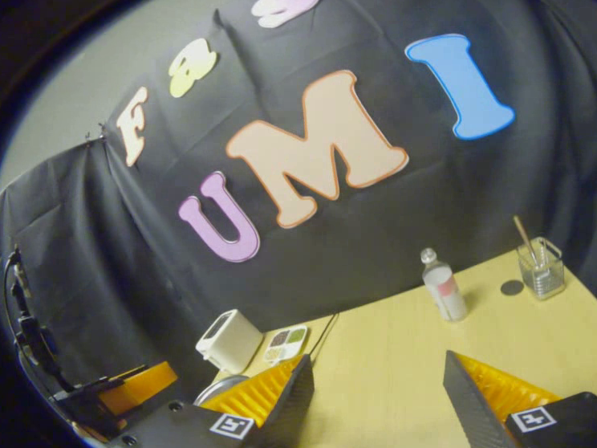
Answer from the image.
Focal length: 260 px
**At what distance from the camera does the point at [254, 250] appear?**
The point at [254, 250] lies at roughly 786 mm from the camera.

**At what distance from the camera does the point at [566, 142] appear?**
The point at [566, 142] lies at roughly 354 mm from the camera.

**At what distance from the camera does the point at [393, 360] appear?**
The point at [393, 360] lies at roughly 423 mm from the camera.

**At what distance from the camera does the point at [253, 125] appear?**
The point at [253, 125] lies at roughly 643 mm from the camera.

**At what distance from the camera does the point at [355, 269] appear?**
The point at [355, 269] lies at roughly 691 mm from the camera.

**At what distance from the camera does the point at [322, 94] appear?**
The point at [322, 94] lies at roughly 554 mm from the camera.

